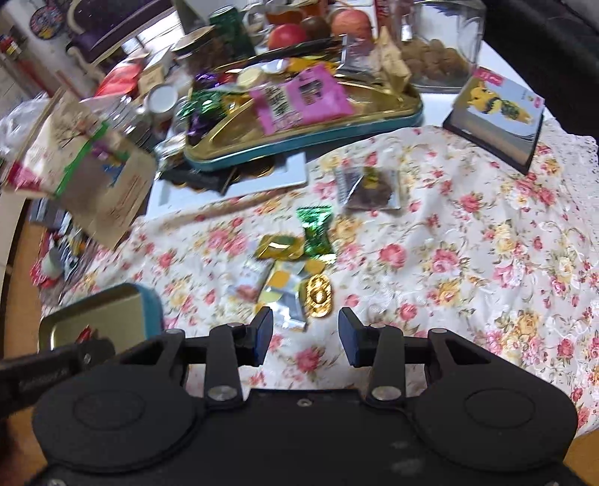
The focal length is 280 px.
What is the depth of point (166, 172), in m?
0.342
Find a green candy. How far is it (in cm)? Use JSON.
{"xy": [316, 231], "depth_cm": 26.0}
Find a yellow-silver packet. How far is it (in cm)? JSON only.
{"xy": [282, 291], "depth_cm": 25.3}
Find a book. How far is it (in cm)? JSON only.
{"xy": [497, 112], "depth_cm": 24.8}
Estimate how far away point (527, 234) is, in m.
0.225
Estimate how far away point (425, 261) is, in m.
0.245
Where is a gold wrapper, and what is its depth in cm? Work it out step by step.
Pixel: (279, 247)
Edges: (257, 246), (304, 248)
Apparent size = √((304 − 257)² + (248 − 246)²) = 47 px
Real size ≈ 4.7 cm
Depth = focal length × real size ÷ apparent size = 280 × 4.7 ÷ 47 = 28.0 cm
